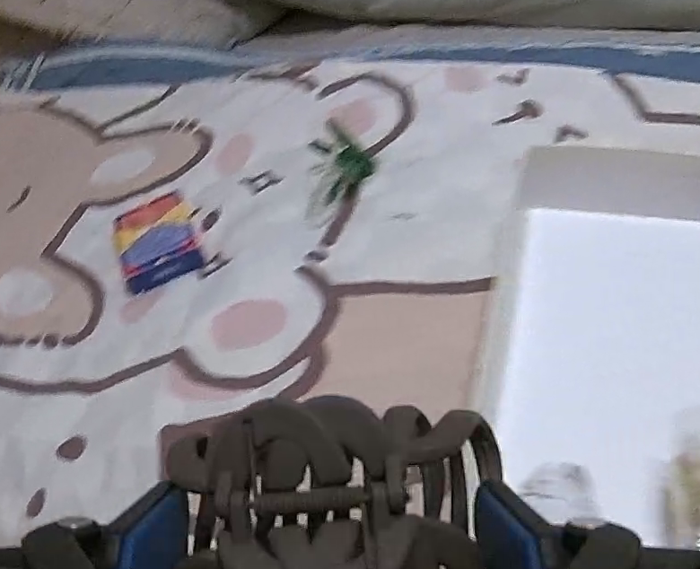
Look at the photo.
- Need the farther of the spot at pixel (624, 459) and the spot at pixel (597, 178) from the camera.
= spot at pixel (597, 178)
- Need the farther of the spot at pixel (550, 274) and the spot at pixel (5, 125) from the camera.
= spot at pixel (5, 125)
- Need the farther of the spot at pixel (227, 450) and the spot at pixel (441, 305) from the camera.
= spot at pixel (441, 305)
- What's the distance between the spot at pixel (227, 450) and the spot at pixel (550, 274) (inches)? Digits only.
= 12.2
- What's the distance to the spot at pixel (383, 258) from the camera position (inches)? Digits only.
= 17.1
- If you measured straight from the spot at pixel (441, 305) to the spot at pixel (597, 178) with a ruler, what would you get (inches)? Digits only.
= 5.4
